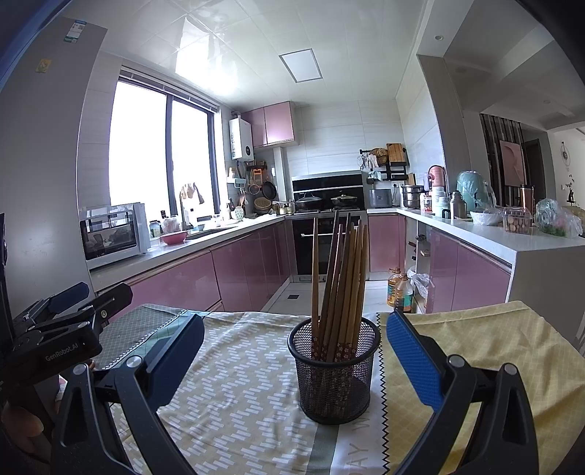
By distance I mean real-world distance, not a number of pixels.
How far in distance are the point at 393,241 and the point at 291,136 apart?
176.3 cm

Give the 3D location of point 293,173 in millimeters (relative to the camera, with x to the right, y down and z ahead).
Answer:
(-1, -1094, 2927)

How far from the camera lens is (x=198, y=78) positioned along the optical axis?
1528 mm

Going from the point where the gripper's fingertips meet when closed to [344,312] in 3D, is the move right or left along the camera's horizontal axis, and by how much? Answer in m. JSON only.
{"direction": "right", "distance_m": 0.053}

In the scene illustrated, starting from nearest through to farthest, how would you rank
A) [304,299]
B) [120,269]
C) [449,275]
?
1. [120,269]
2. [449,275]
3. [304,299]

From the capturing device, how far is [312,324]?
23.6 cm

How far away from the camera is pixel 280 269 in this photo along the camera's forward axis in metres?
2.419

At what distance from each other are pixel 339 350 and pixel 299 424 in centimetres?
9.8

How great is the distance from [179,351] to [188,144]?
242.5 centimetres

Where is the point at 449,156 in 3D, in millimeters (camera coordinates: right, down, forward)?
(1220, -757, 1330)

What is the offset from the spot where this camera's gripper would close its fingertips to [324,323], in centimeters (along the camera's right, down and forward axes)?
(3.3, 4.0, 10.8)

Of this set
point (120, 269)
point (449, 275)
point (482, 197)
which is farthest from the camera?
point (482, 197)

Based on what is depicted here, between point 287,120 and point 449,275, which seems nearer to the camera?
point 449,275

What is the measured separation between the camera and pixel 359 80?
1892 mm

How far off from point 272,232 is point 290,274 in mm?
641

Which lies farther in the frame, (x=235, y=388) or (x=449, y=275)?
(x=449, y=275)

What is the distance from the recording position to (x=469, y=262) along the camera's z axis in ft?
2.211

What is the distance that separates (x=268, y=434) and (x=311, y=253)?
2.390 meters

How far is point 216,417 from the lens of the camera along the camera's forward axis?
0.204 metres

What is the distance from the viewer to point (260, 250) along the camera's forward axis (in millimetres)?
1928

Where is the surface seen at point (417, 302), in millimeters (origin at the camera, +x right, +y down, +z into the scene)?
(985, 393, 1566)

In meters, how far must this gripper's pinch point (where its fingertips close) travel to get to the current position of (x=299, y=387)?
0.136

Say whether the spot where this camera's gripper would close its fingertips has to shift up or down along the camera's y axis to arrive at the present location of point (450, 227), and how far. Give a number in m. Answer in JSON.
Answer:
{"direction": "up", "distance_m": 0.153}

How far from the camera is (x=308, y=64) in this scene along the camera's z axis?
5.191ft

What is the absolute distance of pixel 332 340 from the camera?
0.222 metres

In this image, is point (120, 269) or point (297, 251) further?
point (297, 251)

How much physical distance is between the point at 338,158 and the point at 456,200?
1965 millimetres
